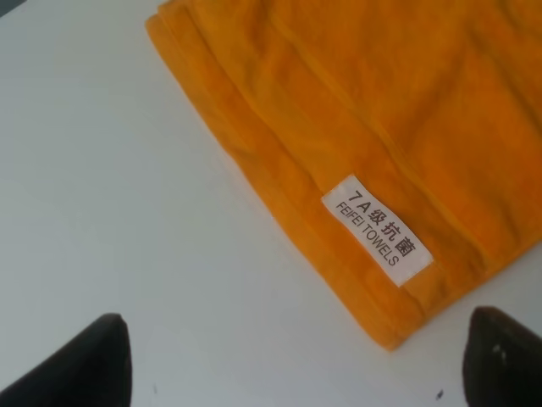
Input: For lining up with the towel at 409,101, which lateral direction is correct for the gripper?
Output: right
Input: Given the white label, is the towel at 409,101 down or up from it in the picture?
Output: up
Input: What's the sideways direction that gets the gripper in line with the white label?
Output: right
